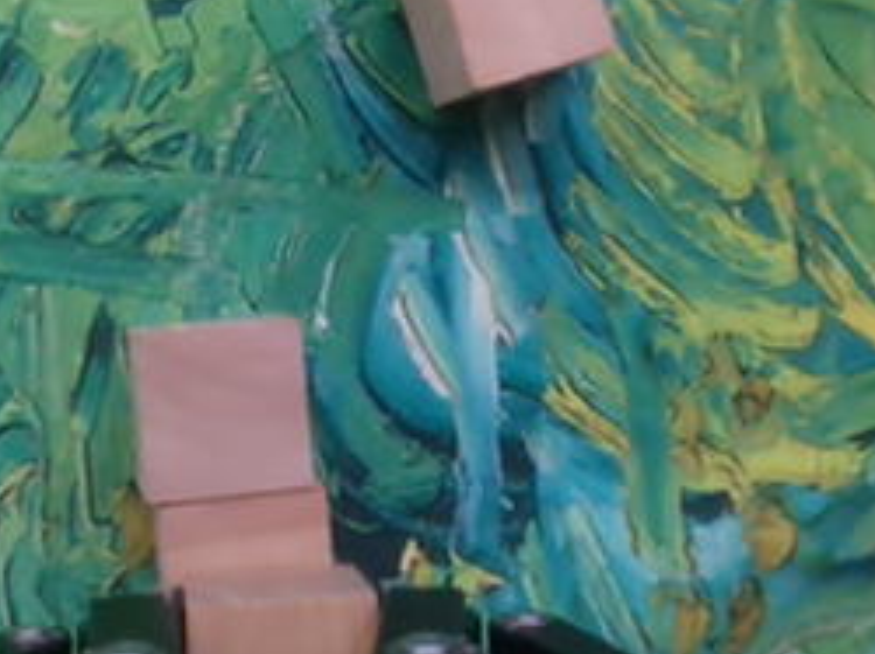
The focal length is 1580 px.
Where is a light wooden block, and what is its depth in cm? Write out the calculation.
Location: (218, 372)
Edge pixels: (214, 322), (229, 500)
Span in the image = sqrt((229 - 214)^2 + (500 - 322)^2) = 179 px
Real span ≈ 3.1 cm
Distance from the camera = focal length * real span / span in the image = 1580 * 3.1 / 179 = 27.4 cm
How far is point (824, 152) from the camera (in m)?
0.33
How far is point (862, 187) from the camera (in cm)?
32.9
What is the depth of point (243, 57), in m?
0.31
